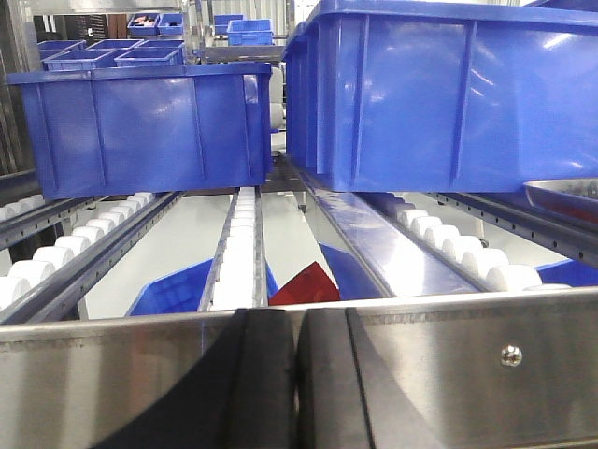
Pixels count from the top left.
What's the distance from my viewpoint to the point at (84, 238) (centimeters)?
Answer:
Roughly 55 cm.
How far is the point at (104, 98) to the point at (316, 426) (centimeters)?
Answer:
Roughly 59 cm.
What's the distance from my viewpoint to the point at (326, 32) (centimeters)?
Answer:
Roughly 45 cm.
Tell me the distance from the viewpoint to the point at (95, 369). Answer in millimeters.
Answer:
Roughly 173 mm.
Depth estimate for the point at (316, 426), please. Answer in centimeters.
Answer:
Roughly 7 cm.
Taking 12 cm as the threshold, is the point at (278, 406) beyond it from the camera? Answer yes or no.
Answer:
No.
